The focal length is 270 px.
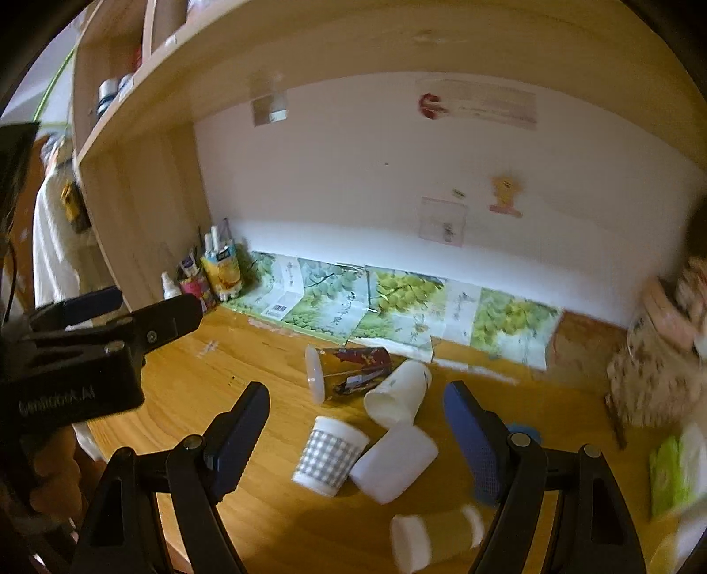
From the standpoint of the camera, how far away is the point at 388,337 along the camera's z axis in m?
0.49

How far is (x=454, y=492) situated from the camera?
0.27m

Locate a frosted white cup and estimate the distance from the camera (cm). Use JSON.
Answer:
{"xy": [393, 462], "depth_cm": 26.4}

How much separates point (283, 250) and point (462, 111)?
44.1 cm

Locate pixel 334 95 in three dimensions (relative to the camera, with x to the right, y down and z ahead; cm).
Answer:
(-3.7, -33.6, 32.4)

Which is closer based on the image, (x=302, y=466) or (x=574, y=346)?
(x=302, y=466)

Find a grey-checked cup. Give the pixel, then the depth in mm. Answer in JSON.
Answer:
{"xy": [332, 462], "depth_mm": 264}

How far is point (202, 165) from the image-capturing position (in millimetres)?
503

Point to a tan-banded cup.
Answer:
[435, 537]

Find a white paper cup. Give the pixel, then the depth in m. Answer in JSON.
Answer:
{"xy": [398, 393], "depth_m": 0.323}

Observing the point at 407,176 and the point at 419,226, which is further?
the point at 419,226

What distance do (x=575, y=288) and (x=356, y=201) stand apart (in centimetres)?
39.7

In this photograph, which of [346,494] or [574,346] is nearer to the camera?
[346,494]

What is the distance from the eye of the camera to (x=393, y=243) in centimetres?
45.1

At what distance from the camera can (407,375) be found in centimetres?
35.1

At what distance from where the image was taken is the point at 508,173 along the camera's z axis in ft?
0.99

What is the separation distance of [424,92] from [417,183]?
0.14 metres

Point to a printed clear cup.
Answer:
(349, 369)

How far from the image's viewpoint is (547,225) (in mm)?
315

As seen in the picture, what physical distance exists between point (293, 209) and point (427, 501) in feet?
1.72

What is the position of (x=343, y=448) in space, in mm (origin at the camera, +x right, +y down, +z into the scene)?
(-16, 150, 274)

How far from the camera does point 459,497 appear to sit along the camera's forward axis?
0.26 m
